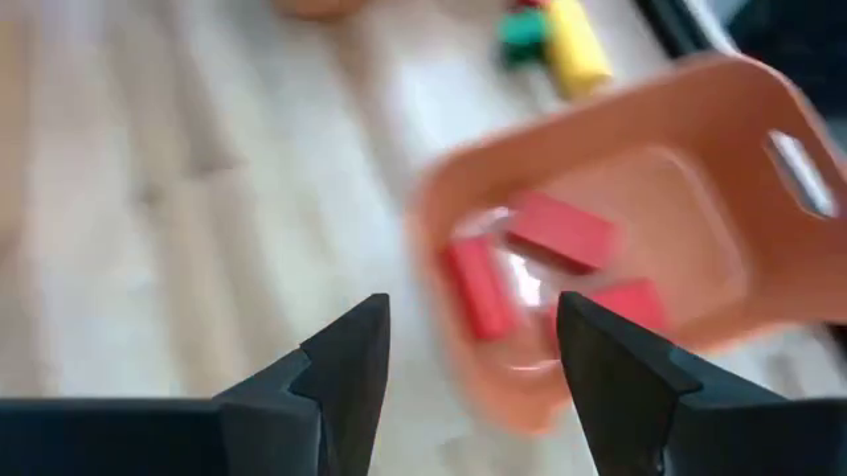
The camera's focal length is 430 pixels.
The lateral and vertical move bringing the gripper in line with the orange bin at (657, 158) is 0.14 m to the right and 0.01 m up.
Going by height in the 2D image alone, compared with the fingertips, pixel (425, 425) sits lower.
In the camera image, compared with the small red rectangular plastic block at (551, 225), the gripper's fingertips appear lower.
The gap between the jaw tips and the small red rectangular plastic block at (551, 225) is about 0.16 m.
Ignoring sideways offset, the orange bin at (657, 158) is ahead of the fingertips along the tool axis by 0.19 m.
